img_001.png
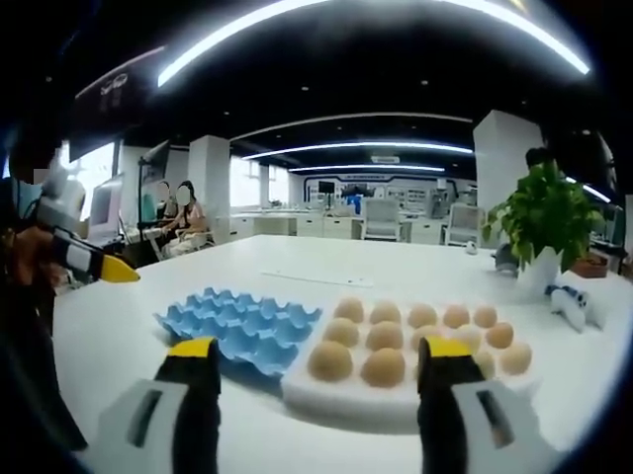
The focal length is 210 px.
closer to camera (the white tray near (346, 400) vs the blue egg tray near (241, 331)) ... The white tray
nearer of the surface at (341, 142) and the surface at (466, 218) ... The surface at (466, 218)
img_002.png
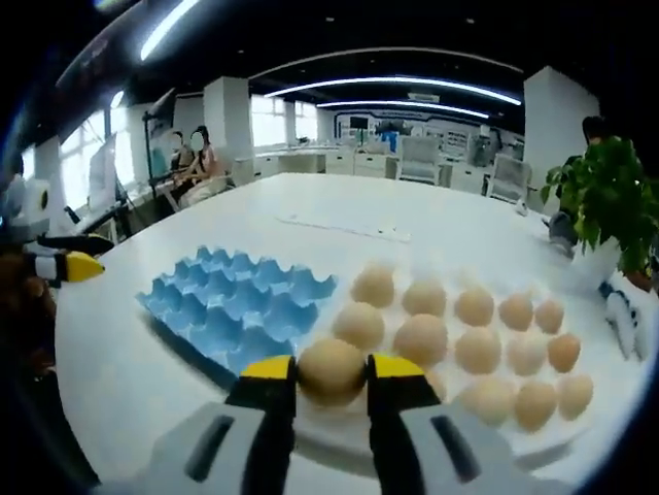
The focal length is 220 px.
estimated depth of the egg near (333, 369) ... 0.10 m
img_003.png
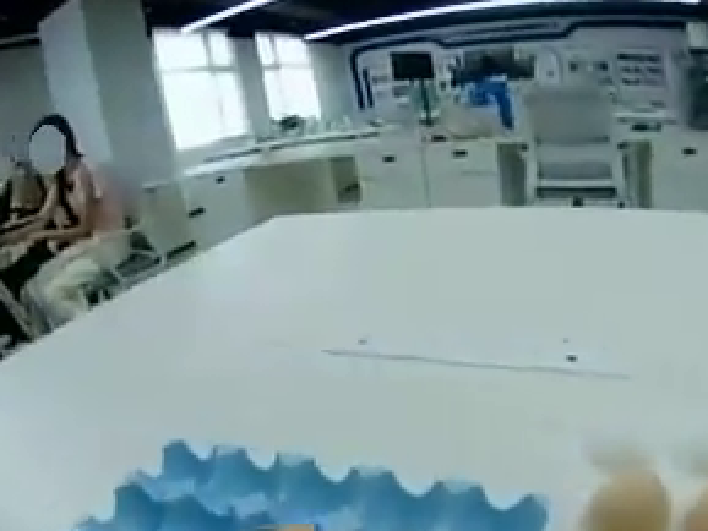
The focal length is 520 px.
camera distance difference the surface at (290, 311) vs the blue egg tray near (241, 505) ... 0.37 m
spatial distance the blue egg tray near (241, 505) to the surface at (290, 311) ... 0.38 m
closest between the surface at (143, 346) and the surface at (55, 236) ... The surface at (143, 346)
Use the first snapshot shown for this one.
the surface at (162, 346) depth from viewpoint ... 0.21 m
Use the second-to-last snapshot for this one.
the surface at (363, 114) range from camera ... 5.93 m
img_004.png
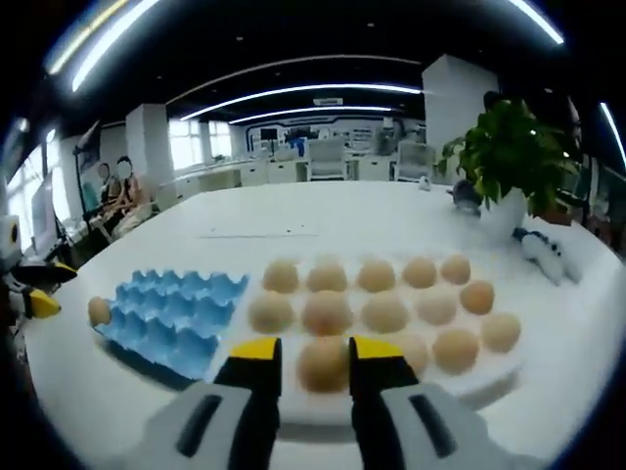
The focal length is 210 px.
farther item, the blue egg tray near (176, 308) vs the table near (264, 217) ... The table
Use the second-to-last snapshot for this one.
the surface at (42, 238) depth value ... 2.11 m
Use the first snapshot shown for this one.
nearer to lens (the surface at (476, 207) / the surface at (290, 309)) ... The surface at (290, 309)
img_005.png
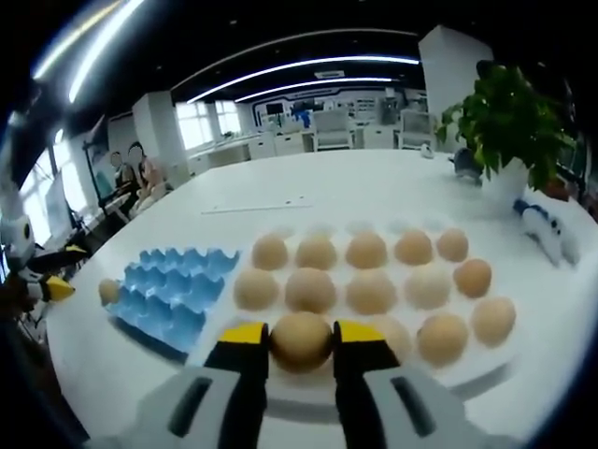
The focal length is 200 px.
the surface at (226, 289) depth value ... 0.18 m
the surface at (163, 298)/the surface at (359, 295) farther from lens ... The surface at (163, 298)
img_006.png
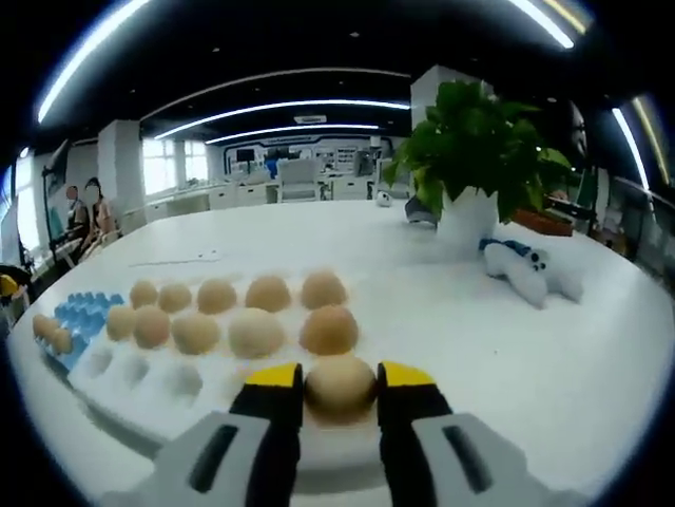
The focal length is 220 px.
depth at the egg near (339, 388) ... 0.09 m
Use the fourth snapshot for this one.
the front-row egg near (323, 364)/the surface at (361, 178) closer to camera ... The front-row egg near (323, 364)
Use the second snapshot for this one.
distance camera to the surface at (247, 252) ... 0.35 m
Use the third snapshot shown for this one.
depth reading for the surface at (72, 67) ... 3.68 m
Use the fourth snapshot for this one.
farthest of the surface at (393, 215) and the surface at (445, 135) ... The surface at (445, 135)
